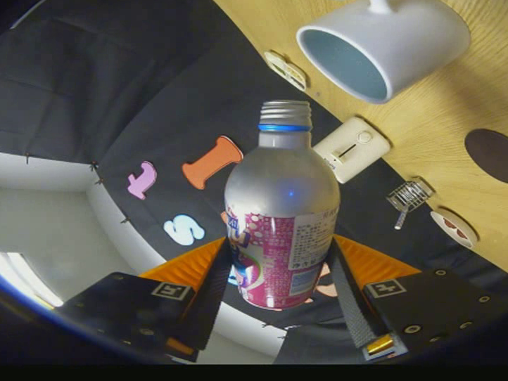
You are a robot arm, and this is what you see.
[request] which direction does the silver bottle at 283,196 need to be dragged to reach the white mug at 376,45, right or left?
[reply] Right.
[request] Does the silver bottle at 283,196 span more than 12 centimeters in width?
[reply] Nope.
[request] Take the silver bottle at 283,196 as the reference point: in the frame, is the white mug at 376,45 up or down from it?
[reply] Up.
